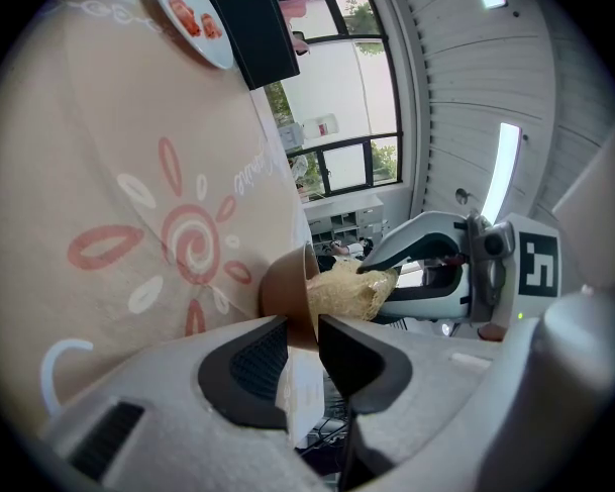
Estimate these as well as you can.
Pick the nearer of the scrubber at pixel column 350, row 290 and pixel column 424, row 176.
scrubber at pixel column 350, row 290
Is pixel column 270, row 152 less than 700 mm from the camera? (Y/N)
Y
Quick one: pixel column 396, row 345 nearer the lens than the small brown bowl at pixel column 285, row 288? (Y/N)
Y
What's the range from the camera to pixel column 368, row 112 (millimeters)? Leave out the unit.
1974
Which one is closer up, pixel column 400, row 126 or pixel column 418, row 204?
pixel column 400, row 126
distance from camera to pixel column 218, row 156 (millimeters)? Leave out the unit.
107
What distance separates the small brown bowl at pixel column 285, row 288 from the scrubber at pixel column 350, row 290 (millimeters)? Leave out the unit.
50
